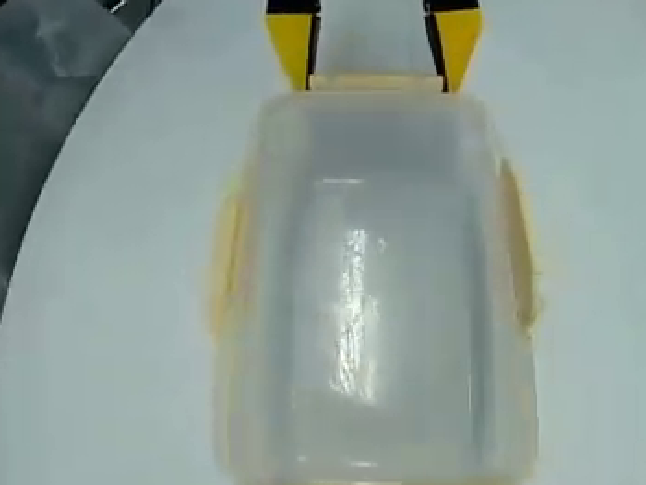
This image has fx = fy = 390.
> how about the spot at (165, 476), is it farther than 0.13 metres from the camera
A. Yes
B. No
A
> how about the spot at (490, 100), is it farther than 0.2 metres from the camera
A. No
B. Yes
B
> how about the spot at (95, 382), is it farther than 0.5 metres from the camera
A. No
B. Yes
A
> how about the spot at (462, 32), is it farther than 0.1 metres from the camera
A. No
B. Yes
B
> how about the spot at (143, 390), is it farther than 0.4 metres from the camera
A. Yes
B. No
B
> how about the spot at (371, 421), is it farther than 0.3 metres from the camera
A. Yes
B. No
B
